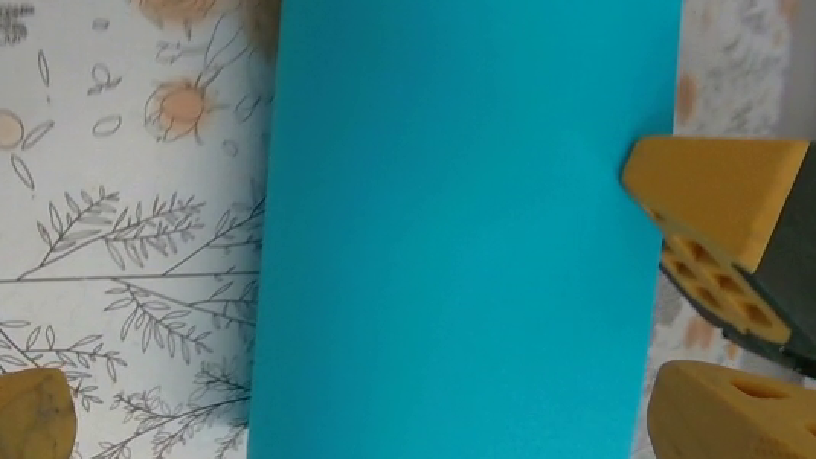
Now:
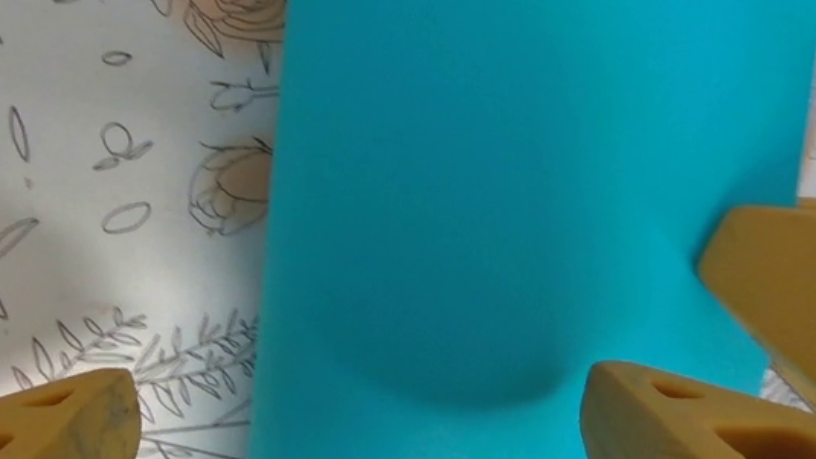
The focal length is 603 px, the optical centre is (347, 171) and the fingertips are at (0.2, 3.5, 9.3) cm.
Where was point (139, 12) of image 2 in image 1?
out of view
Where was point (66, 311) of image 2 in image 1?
[70, 186]
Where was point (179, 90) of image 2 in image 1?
[137, 47]
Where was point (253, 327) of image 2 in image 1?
[186, 206]
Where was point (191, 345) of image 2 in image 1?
[147, 216]
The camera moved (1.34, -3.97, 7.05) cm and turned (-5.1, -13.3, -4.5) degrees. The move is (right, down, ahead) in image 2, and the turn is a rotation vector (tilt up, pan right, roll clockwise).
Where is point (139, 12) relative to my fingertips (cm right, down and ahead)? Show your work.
Match in image 1: out of view, so can't triangulate
Depth by eye ≈ 9.8 cm
Right of the camera = (x − centre x) × depth ÷ focal length = (139 − 347) × 9.8 ÷ 603 = -3.4 cm
Down from the camera = (y − centre y) × depth ÷ focal length = (12 − 171) × 9.8 ÷ 603 = -2.6 cm
Offset = (right, down, depth) − fingertips = (-3.4, -2.6, 9.8) − (0.2, 3.5, 9.3) = (-3.6, -6.1, 0.5) cm
Would the fingertips close on that exact spot? no
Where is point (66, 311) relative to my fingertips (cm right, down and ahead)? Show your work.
Match in image 1: (70, 186)
Lens distortion: small
Corrected for the turn = (70, 186) rotated by (5.1, 13.3, 4.5) degrees = (227, 118)
Disparity in y = 118 − 311 = -193 px
Pixels from centre = 118 − 171 = -53 px
Depth = (focal length × move down − pixels from centre × move ahead) ÷ disparity = (603 × (-3.97) − (-53) × 7.05) ÷ (-193) = (-2393.91 − (-373.65)) ÷ (-193) = -2020.26 ÷ (-193) = 10.5 cm
Right of the camera = (x − centre x) × depth ÷ focal length = (66 − 347) × 10.5 ÷ 603 = -4.9 cm
Down from the camera = (y − centre y) × depth ÷ focal length = (311 − 171) × 10.5 ÷ 603 = 2.4 cm
Offset = (right, down, depth) − fingertips = (-4.9, 2.4, 10.5) − (0.2, 3.5, 9.3) = (-5.1, -1.1, 1.2) cm
Would the fingertips close on that exact spot? no
